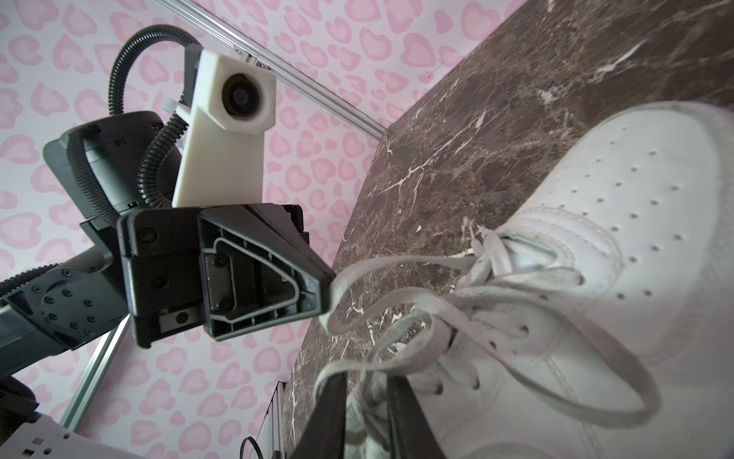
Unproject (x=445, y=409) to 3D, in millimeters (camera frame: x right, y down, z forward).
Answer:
(30, 62, 94)

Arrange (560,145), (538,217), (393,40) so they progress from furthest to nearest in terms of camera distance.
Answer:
(393,40)
(560,145)
(538,217)

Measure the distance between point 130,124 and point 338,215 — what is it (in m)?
0.606

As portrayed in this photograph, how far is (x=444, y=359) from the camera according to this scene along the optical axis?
3.99 inches

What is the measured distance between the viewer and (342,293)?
102 mm

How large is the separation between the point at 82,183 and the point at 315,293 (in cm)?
18.5

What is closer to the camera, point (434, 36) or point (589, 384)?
point (589, 384)

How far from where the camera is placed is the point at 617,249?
0.090 m

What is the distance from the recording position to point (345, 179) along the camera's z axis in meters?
0.777

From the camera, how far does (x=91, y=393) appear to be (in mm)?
562

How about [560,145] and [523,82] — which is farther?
[523,82]

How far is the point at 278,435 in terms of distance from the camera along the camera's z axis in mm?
537

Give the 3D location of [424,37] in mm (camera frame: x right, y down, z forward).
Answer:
(108, -328, 466)

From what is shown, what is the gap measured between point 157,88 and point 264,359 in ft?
2.293

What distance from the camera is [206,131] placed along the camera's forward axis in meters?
0.134

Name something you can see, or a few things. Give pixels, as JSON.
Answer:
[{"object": "lace", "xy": [397, 302]}]

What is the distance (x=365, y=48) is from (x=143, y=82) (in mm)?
542

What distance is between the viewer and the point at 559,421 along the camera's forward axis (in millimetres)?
87
